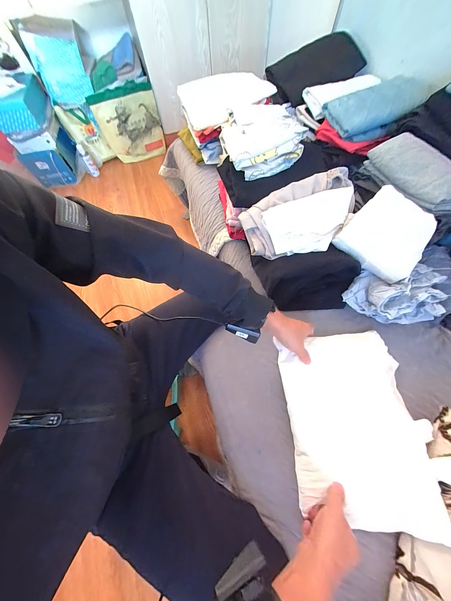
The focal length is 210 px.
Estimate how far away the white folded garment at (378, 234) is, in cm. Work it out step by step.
Edges: (411, 201), (363, 268)
Actual size ≈ 18.2 cm
Size in the image = √((411 - 363)² + (268 - 201)²) = 82 px
Depth = focal length · actual size / size in the image = 210 · 18.2 / 82 = 46.6 cm
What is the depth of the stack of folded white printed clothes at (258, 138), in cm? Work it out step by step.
Edges: (219, 136), (305, 136)
Actual size ≈ 22.7 cm
Size in the image = 305 - 219 = 86 px
Depth = focal length · actual size / size in the image = 210 · 22.7 / 86 = 55.4 cm
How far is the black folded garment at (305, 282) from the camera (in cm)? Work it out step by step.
Edges: (260, 282), (360, 267)
Actual size ≈ 24.5 cm
Size in the image = √((360 - 260)² + (282 - 267)²) = 101 px
Depth = focal length · actual size / size in the image = 210 · 24.5 / 101 = 50.9 cm
